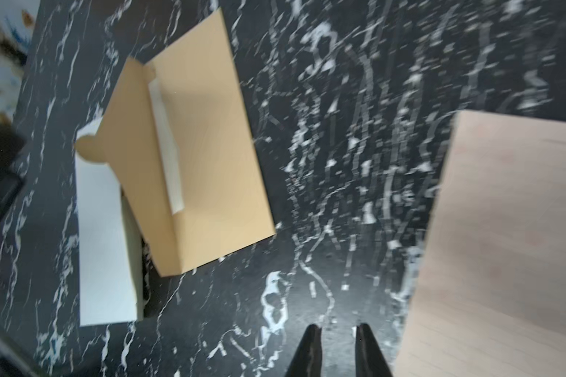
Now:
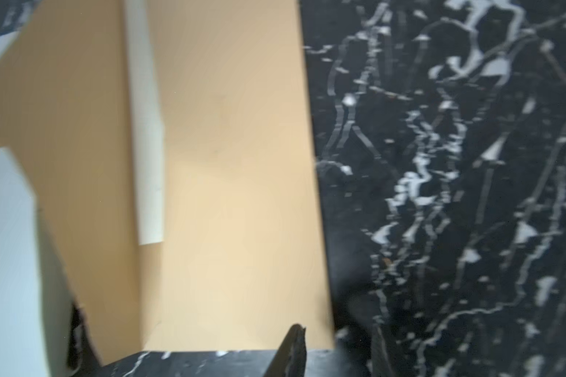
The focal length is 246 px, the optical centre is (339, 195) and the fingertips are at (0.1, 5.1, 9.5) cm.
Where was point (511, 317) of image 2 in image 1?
[353, 187]
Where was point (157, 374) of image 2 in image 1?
[191, 285]
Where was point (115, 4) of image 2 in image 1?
[144, 89]
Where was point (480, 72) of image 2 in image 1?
[321, 70]
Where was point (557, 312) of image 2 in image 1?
[373, 177]
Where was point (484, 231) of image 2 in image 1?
[335, 148]
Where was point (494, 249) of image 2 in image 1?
[340, 156]
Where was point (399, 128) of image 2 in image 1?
[289, 110]
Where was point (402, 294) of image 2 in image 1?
[303, 194]
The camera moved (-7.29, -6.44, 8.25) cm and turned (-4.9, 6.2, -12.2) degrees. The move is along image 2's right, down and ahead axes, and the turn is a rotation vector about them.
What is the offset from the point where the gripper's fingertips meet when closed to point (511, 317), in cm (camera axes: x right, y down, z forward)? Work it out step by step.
Match in image 1: (353, 187)
Lens distortion: small
With the camera's turn undone = (353, 187) rotated by (4.9, -6.2, 12.2) degrees = (330, 166)
Disparity in x = 330 − 511 = -181 px
Pixels from centre = 330 − 339 = -9 px
Depth = (focal length × move right − pixels from centre × move ahead) ÷ disparity = (246 × (-7.29) − (-9) × 8.25) ÷ (-181) = (-1793.34 − (-74.25)) ÷ (-181) = -1719.09 ÷ (-181) = 9.5 cm
Right of the camera ≈ 6.7 cm
Down from the camera ≈ 4.4 cm
From the fingertips = (right, down, depth) − fingertips = (6.7, 4.4, 9.5) − (0.1, 5.1, 9.5) = (6.6, -0.7, 0.0) cm
Would closing now pinch that exact spot? no
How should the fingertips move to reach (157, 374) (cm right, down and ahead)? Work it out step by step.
Match in image 1: (191, 285)
Lens distortion: small
With the camera's turn undone = (191, 285) rotated by (4.9, -6.2, 12.2) degrees = (141, 230)
Disparity in y = 230 − 374 = -144 px
Pixels from centre = 230 − 195 = 35 px
Depth = (focal length × move down − pixels from centre × move ahead) ÷ disparity = (246 × (-6.44) − 35 × 8.25) ÷ (-144) = (-1584.24 − 288.75) ÷ (-144) = -1872.99 ÷ (-144) = 13.0 cm
Right of the camera ≈ -9.6 cm
Down from the camera ≈ 8.9 cm
From the fingertips = (right, down, depth) − fingertips = (-9.6, 8.9, 13.0) − (0.1, 5.1, 9.5) = (-9.7, 3.8, 3.5) cm
Would closing now pinch that exact spot? no
